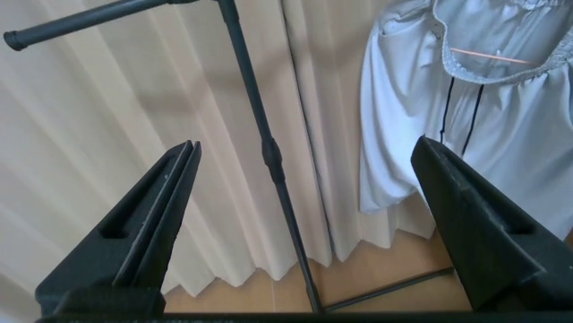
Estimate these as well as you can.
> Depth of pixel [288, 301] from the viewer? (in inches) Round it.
Around 46 inches
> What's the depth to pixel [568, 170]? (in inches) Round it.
Around 18 inches
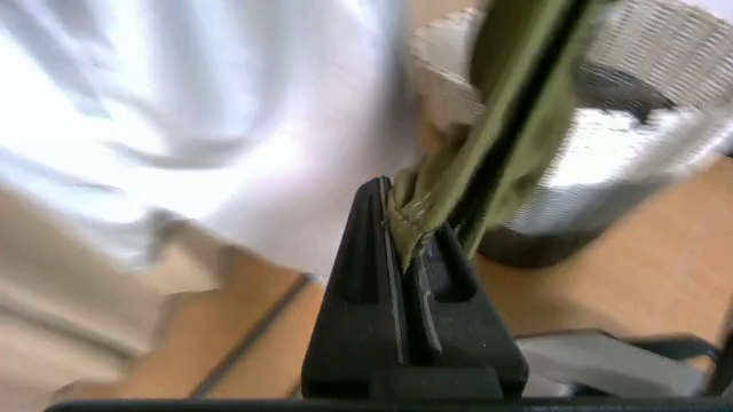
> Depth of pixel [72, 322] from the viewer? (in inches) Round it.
Around 25 inches
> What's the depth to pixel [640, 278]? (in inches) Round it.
Around 30 inches
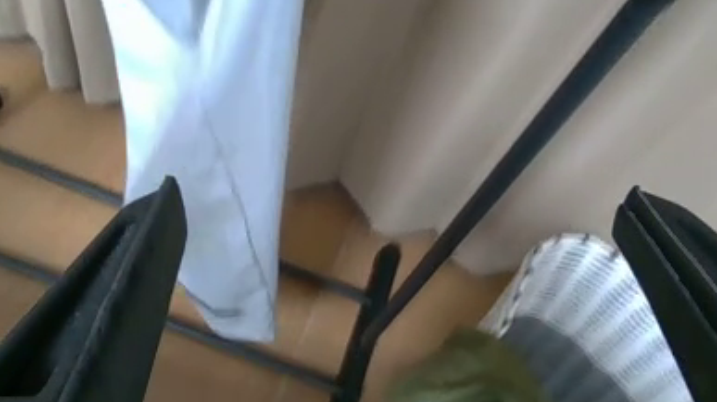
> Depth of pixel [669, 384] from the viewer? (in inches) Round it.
Around 26 inches
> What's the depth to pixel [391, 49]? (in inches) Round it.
Around 33 inches
